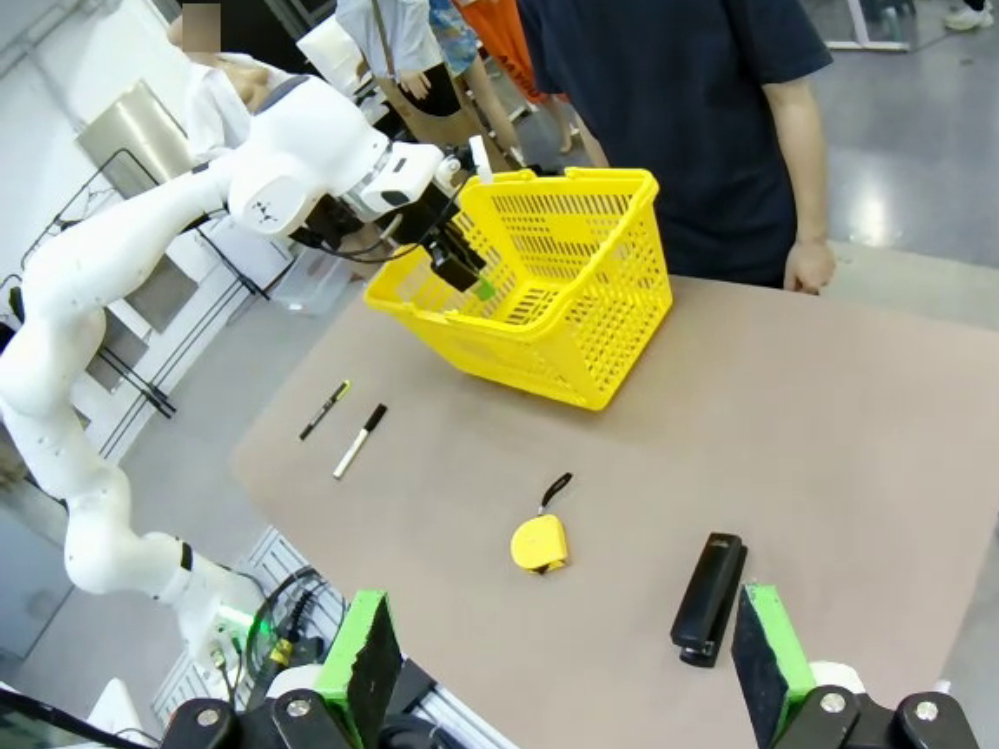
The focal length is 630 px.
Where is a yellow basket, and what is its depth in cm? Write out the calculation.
Location: (568, 245)
Endpoints: (470, 373), (601, 170)
Apparent size = sqrt((601 - 470)^2 + (373 - 170)^2) = 242 px
Real size: about 31.7 cm
Depth = focal length * real size / apparent size = 630 * 31.7 / 242 = 82.5 cm
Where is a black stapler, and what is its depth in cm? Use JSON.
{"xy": [713, 589], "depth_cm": 51.4}
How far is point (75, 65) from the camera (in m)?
2.694
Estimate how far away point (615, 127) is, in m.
0.942
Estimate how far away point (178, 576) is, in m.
0.885
